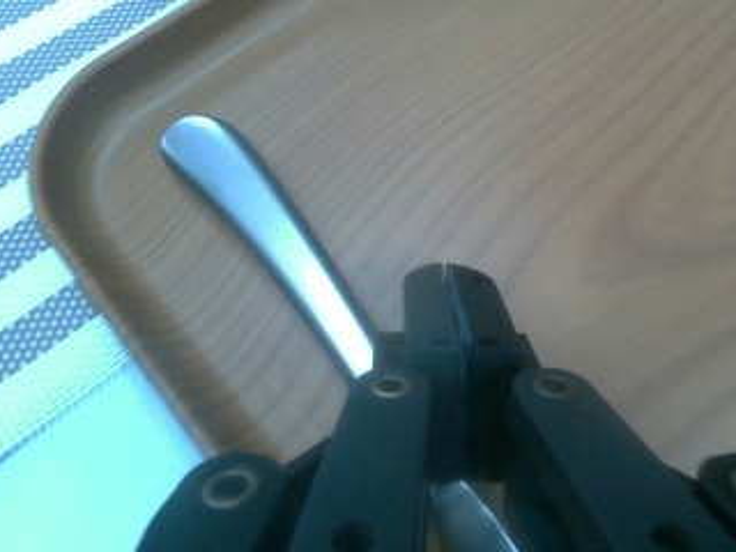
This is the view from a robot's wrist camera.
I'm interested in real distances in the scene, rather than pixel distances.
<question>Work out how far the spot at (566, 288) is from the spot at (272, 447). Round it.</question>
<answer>roughly 8 centimeters</answer>
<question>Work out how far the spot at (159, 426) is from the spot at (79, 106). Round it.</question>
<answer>roughly 8 centimeters</answer>
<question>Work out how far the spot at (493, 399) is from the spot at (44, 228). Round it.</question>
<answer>roughly 10 centimeters</answer>
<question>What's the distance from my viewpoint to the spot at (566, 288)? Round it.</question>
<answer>I'd estimate 12 centimeters.</answer>
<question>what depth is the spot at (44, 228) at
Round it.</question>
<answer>I'd say 11 centimeters.</answer>
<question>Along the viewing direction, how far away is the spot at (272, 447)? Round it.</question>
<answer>The camera is 11 centimeters from the spot at (272, 447).</answer>
